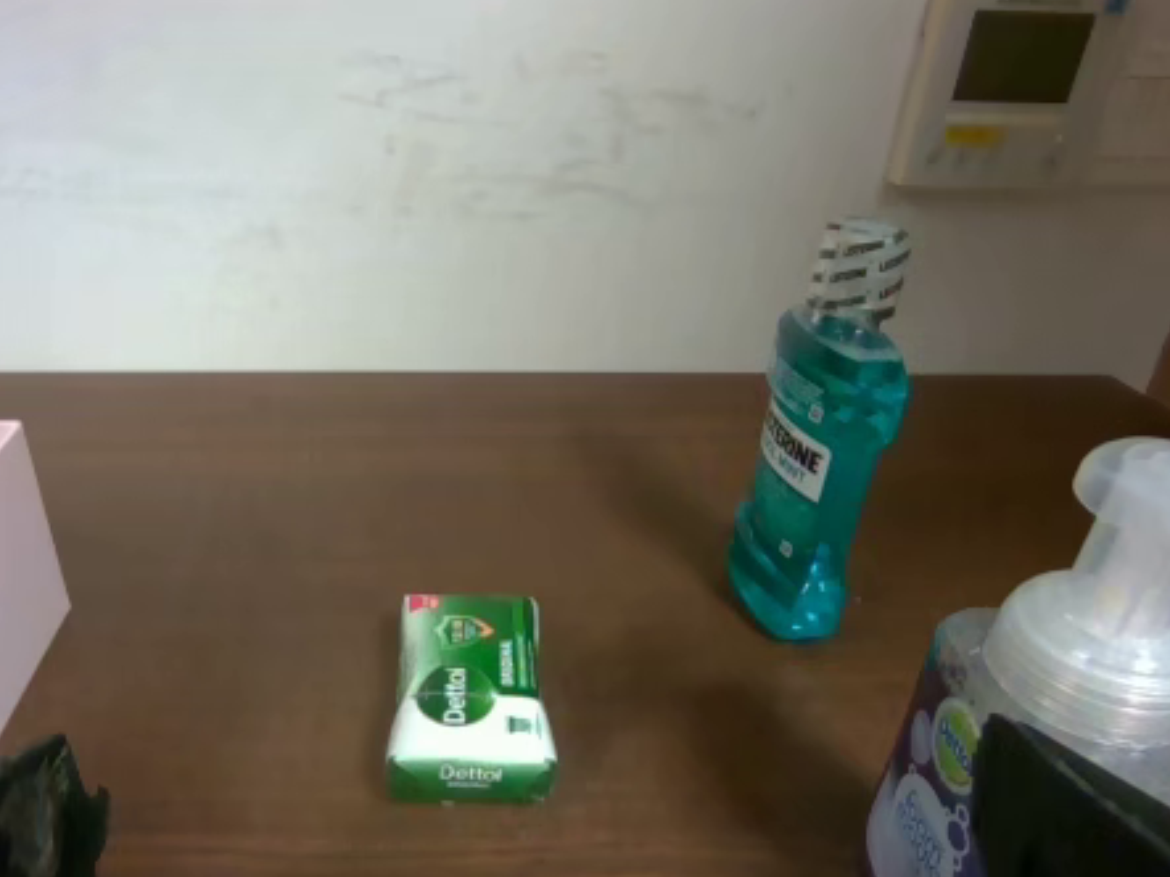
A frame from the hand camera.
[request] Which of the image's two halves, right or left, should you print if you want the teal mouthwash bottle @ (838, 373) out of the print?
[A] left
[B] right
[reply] [A] left
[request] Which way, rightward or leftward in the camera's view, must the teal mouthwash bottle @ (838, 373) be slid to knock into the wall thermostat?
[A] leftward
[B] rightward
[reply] [B] rightward
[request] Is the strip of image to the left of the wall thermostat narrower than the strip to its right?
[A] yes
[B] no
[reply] [B] no
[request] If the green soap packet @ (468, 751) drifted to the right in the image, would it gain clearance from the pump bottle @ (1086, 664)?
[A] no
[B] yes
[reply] [A] no
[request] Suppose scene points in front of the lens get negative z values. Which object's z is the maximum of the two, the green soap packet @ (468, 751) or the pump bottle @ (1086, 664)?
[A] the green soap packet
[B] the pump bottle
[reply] [B] the pump bottle
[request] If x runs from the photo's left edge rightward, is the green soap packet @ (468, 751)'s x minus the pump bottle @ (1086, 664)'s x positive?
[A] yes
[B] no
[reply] [B] no
